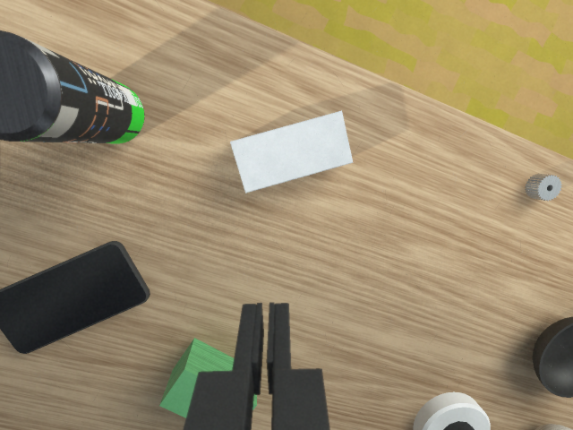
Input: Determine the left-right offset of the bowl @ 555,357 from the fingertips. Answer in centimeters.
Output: Right 34.5 centimeters.
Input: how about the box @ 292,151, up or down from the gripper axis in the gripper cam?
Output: Up.
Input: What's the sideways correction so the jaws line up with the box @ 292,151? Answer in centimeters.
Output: Right 1.7 centimeters.
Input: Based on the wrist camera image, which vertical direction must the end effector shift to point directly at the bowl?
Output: Down.
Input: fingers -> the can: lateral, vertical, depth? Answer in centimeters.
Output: Left 10.6 centimeters, then up 9.6 centimeters, then forward 5.7 centimeters.
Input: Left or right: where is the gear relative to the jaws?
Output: Right.
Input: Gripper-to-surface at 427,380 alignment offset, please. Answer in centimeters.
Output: Right 18.3 centimeters, then down 23.5 centimeters.
